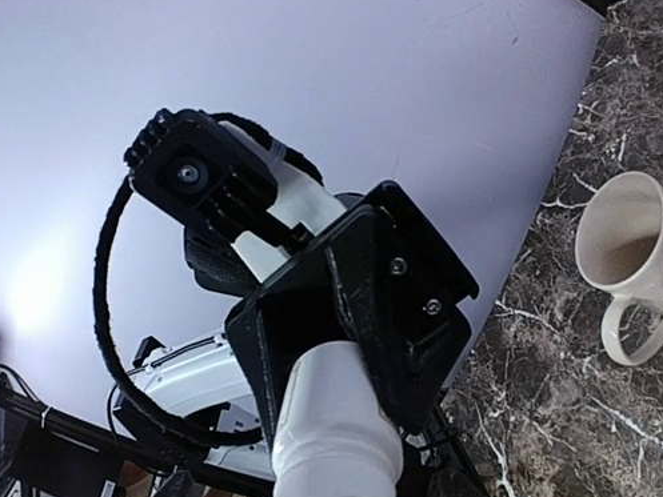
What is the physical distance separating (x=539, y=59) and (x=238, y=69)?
0.457 meters

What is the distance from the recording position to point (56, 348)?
64.9cm

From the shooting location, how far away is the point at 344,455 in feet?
0.305

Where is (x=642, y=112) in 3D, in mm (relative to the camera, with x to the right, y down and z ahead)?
(382, -169, 456)

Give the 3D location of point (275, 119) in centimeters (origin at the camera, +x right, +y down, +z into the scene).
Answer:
(-7.6, -17.9, 61.0)

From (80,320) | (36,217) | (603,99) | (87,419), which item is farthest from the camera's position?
(87,419)

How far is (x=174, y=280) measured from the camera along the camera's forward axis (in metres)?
0.647

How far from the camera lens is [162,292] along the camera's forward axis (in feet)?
2.131

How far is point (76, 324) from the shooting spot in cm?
64.4

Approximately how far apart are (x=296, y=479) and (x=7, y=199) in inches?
27.74

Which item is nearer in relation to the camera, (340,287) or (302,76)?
(340,287)

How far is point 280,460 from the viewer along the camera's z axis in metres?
0.102

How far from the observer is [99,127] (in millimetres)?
578

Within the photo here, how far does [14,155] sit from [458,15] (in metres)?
0.696

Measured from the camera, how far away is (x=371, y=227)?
0.521 ft

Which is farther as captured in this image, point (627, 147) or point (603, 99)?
point (603, 99)

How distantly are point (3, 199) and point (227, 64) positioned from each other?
40.4 centimetres

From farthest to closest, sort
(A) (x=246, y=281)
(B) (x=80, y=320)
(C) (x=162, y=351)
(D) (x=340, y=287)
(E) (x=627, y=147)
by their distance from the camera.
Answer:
(B) (x=80, y=320) > (E) (x=627, y=147) > (C) (x=162, y=351) > (A) (x=246, y=281) > (D) (x=340, y=287)

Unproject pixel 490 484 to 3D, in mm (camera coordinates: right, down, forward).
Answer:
(201, 292, 495)

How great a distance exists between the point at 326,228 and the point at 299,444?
0.109 m

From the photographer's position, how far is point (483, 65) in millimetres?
620

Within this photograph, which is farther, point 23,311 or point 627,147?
point 23,311

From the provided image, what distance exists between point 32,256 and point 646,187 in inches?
30.45
